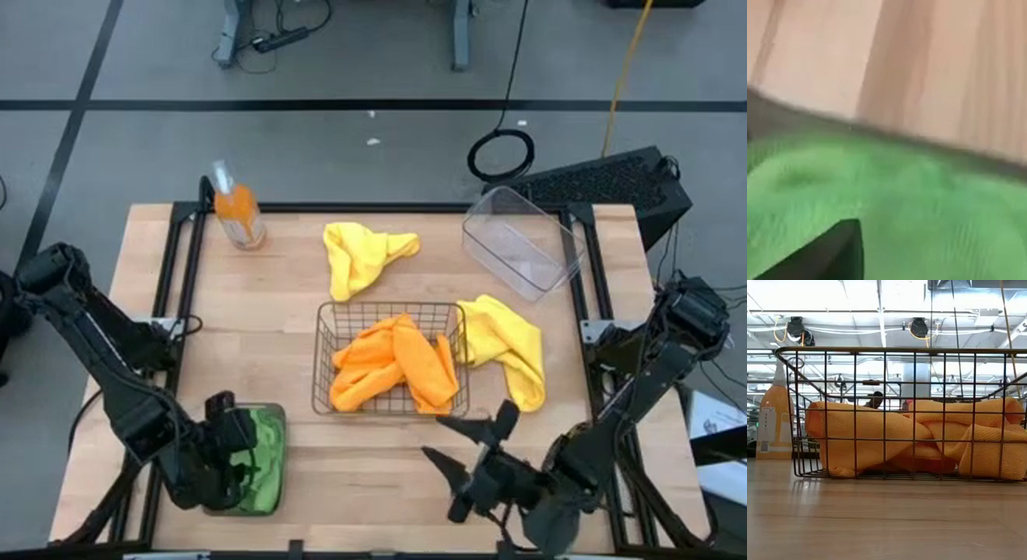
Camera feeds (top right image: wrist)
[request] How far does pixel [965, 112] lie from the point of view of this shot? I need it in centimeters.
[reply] 24.1 centimetres
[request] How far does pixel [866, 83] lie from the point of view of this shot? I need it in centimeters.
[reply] 23.8 centimetres
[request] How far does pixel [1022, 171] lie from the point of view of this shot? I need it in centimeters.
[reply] 23.9 centimetres
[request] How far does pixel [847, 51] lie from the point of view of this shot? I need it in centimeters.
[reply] 23.9 centimetres
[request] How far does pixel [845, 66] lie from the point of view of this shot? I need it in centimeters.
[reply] 23.8 centimetres
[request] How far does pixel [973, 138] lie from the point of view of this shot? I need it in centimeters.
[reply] 24.0 centimetres
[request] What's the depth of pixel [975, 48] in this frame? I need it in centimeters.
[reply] 24.8 centimetres
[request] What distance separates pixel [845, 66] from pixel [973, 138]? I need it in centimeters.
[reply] 6.7 centimetres
